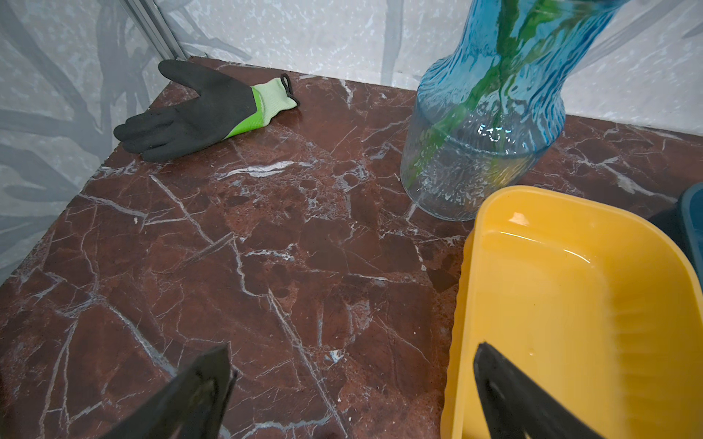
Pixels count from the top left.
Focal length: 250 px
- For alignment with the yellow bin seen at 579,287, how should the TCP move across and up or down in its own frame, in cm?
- right by 23 cm; down by 8 cm
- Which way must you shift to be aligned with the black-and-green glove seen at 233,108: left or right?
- left
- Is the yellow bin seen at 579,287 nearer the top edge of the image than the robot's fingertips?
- yes
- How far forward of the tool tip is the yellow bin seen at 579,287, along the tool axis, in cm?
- 13 cm
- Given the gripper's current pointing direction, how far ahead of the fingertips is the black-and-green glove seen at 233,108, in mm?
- 324 mm
